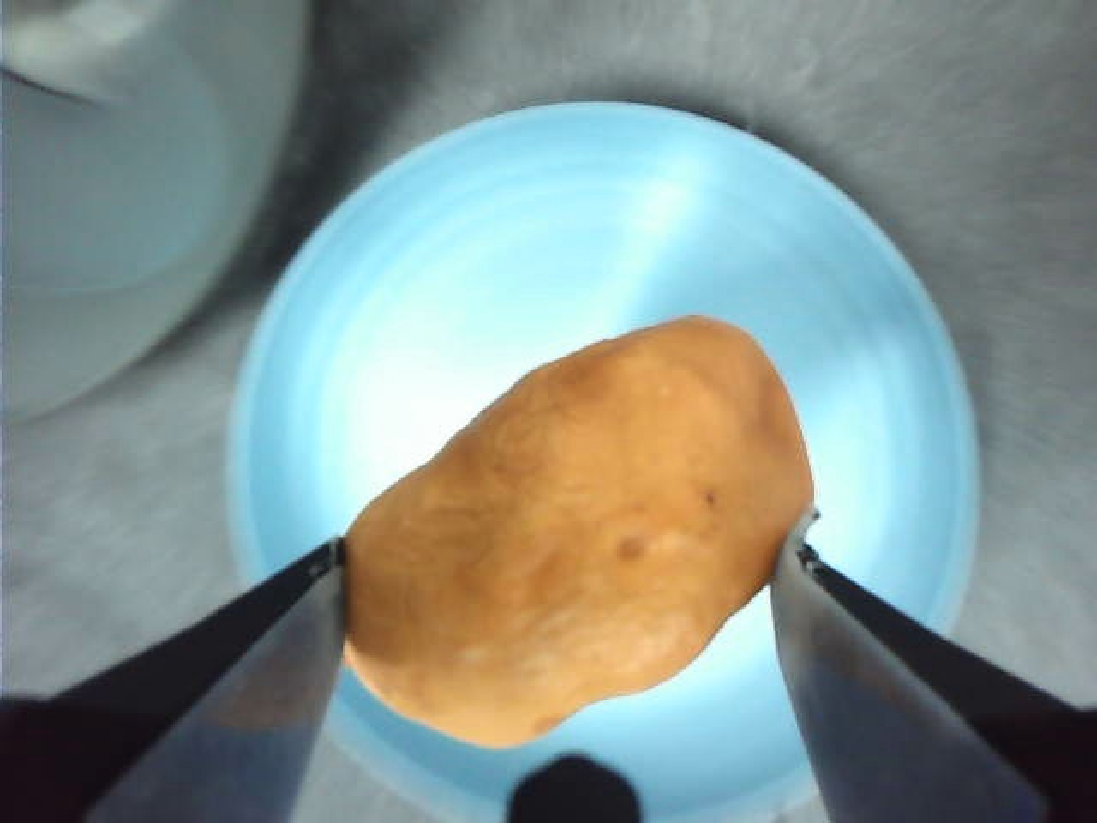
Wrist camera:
**Looking at the picture, what's the actual width of the tan potato (centimeters)?**
Best guess: 4.8 cm.

**From this vantage point, how far off is the tan potato (centimeters)?**
The tan potato sits about 10.8 cm away.

**What length does the tan potato have (centimeters)?**
Around 8.1 cm long.

